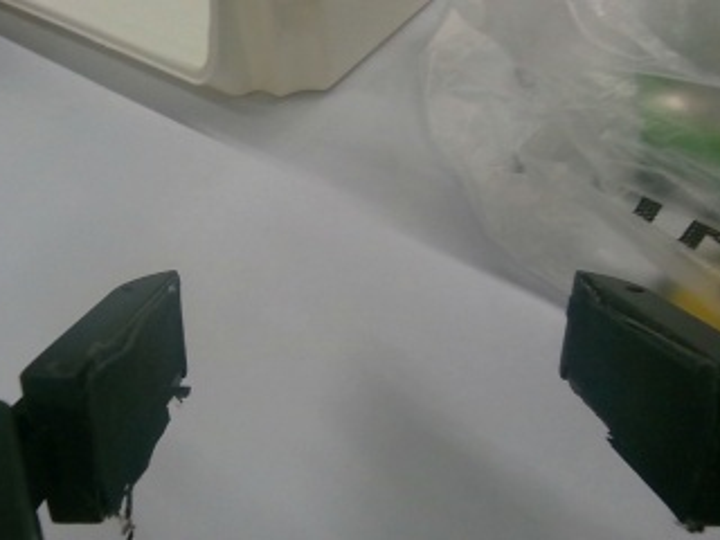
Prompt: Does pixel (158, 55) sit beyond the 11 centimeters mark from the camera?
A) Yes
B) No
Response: A

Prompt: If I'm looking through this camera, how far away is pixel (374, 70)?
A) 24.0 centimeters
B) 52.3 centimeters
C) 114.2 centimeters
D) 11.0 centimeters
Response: A

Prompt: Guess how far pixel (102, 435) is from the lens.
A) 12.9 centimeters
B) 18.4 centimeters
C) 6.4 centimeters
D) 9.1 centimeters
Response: C

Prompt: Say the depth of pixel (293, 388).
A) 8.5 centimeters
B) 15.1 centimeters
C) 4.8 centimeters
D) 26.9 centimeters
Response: B

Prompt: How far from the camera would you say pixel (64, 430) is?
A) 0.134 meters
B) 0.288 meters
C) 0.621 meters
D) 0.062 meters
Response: D

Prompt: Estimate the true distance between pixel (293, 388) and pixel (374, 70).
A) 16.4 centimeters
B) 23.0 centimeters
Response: A

